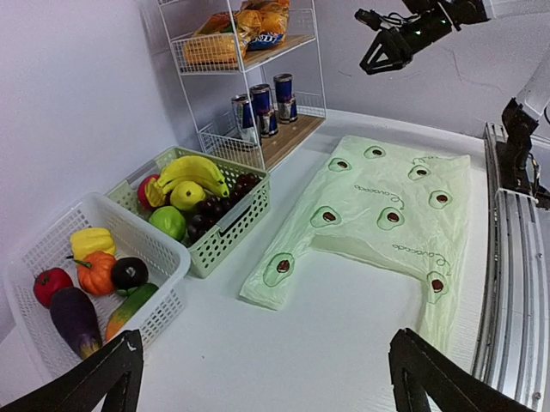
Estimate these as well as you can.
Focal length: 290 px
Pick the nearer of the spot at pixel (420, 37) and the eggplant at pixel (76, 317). Comparing the spot at pixel (420, 37) with the eggplant at pixel (76, 317), the nearer to the camera is the eggplant at pixel (76, 317).
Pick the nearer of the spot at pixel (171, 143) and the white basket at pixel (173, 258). Comparing the spot at pixel (171, 143) with the white basket at pixel (173, 258), the nearer to the camera is the white basket at pixel (173, 258).
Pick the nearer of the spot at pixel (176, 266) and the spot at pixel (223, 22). Comparing the spot at pixel (176, 266) with the spot at pixel (223, 22), the nearer to the camera is the spot at pixel (176, 266).
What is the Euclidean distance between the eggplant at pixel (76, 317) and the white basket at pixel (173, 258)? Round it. Measured point to point, the eggplant at pixel (76, 317) and the white basket at pixel (173, 258) are 18 cm apart.
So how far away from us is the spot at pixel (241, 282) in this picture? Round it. Looking through the camera, the spot at pixel (241, 282) is about 44 cm away.
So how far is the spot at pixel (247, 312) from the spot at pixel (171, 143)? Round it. The 3D distance between the spot at pixel (247, 312) and the spot at pixel (171, 143) comes to 49 cm.
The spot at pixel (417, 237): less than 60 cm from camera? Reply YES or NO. YES
